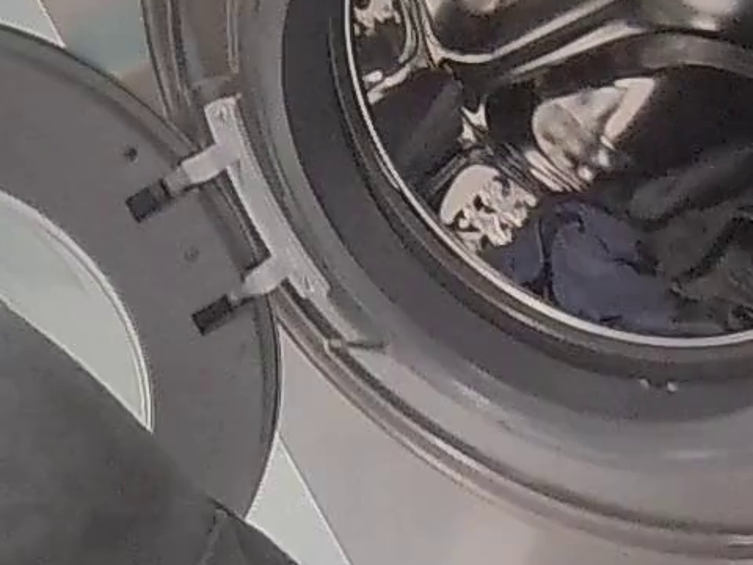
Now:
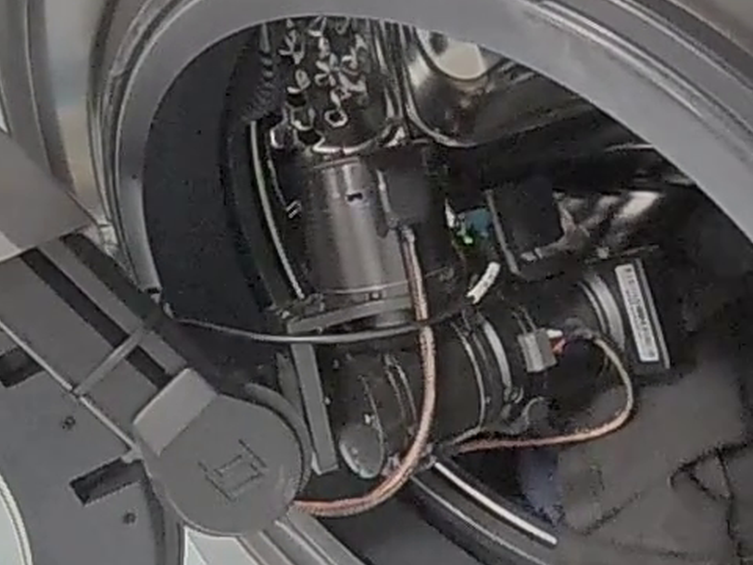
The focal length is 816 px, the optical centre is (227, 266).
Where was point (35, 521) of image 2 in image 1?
[157, 361]
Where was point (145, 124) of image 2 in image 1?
out of view
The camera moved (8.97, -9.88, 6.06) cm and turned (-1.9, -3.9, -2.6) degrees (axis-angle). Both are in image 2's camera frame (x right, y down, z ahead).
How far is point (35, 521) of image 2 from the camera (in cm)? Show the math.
Match in image 1: (157, 361)
Lens distortion: too large to triangulate
Estimated depth ≈ 40.7 cm
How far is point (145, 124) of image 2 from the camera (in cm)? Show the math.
Match in image 1: out of view, so can't triangulate
Estimated depth ≈ 27.7 cm
